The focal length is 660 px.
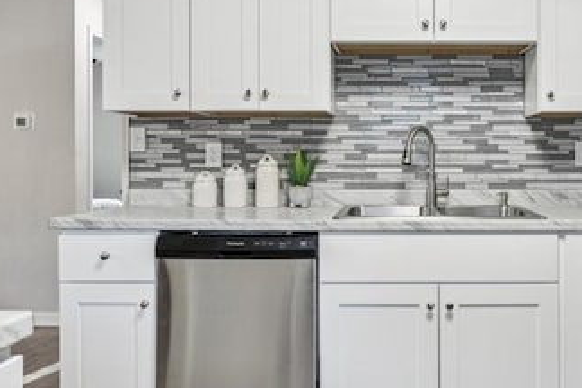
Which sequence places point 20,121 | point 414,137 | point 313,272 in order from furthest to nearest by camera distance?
point 20,121 > point 414,137 > point 313,272

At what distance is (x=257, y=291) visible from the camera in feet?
8.38

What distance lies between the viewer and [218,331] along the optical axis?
8.49 feet

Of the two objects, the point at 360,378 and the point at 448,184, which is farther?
the point at 448,184

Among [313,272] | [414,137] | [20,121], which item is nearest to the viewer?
[313,272]

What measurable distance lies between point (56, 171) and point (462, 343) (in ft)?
11.3

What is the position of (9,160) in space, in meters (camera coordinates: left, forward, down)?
(1.93, 5.03, -0.25)

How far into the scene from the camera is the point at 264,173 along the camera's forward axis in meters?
3.06

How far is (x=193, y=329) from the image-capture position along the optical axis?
2609 mm

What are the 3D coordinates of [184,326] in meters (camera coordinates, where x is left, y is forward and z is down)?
(0.39, 2.62, 0.49)

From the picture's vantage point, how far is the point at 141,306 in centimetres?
267

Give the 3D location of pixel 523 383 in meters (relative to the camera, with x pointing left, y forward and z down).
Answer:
(-0.88, 2.44, 0.71)

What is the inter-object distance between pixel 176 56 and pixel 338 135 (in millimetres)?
811

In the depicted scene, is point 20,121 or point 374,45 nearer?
point 374,45

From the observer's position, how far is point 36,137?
4988mm

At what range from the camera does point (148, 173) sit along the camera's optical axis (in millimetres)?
3347

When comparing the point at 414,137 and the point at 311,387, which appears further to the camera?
the point at 414,137

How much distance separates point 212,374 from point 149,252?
516mm

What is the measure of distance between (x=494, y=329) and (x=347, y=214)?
0.86 metres

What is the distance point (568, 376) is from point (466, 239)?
64 cm

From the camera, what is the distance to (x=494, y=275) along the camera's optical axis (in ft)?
8.01

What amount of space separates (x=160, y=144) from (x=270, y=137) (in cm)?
53

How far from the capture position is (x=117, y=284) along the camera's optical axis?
269 cm
